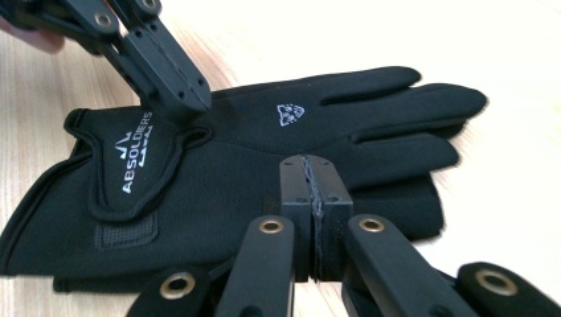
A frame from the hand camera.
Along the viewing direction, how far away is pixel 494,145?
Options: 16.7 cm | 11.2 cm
16.7 cm
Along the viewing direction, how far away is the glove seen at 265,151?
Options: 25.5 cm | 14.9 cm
14.9 cm
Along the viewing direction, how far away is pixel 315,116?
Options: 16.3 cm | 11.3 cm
16.3 cm
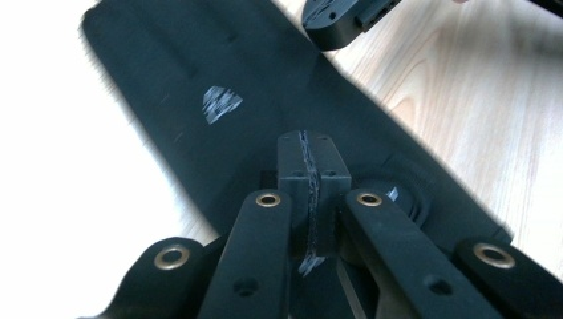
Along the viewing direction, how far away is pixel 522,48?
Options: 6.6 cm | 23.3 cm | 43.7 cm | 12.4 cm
23.3 cm
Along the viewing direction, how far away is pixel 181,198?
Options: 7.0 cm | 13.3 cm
13.3 cm
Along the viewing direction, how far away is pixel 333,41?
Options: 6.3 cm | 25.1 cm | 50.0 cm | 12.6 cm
12.6 cm
